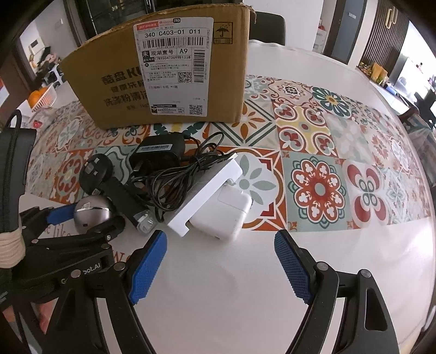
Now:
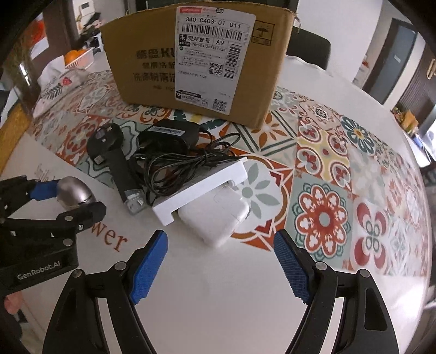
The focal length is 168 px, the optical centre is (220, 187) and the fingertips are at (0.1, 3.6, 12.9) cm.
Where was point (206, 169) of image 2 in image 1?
[201, 173]
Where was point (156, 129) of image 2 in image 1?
[145, 149]
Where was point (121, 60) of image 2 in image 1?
[89, 90]
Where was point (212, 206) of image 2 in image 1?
[219, 207]
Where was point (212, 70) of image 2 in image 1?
[181, 79]
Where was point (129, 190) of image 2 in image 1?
[137, 214]
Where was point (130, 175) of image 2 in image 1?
[133, 199]
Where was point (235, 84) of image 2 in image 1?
[206, 86]
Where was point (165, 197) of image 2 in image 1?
[174, 210]
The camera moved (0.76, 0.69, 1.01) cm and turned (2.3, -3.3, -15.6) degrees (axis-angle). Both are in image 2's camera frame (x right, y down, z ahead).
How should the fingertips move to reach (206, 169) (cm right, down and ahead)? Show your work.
Match in image 1: (201, 173)
Lens distortion: small
With the camera's turn undone = (201, 173) rotated by (-2.3, 3.3, 15.6) degrees = (214, 176)
Shift in x = 214 − 206 = 8 px, too small to triangulate
Depth ≈ 14.9 cm
Right of the camera = (x − centre x) × depth ÷ focal length = (206 − 220) × 14.9 ÷ 168 = -1.2 cm
Down from the camera = (y − centre y) × depth ÷ focal length = (169 − 187) × 14.9 ÷ 168 = -1.6 cm
From the fingertips = (right, down, depth) − fingertips = (-1.2, -1.6, 14.9) − (0.1, 3.6, 12.9) = (-1.3, -5.2, 2.0) cm
Would closing now pinch that exact spot? no
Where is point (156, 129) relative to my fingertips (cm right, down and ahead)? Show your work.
Match in image 1: (145, 149)
Lens distortion: small
With the camera's turn undone = (145, 149) rotated by (-2.3, 3.3, 15.6) degrees = (168, 140)
Shift in x = 168 − 156 = 12 px
Pixels from centre = 168 − 220 = -52 px
Depth = (focal length × move right − pixels from centre × move ahead) ÷ shift = (168 × 0.76 − (-52) × 1.01) ÷ 12 = (127.68 − (-52.52)) ÷ 12 = 180.2 ÷ 12 = 15.0 cm
Right of the camera ≈ -6.2 cm
Down from the camera ≈ -5.7 cm
From the fingertips = (right, down, depth) − fingertips = (-6.2, -5.7, 15.0) − (0.1, 3.6, 12.9) = (-6.3, -9.3, 2.1) cm
Would closing now pinch that exact spot? no
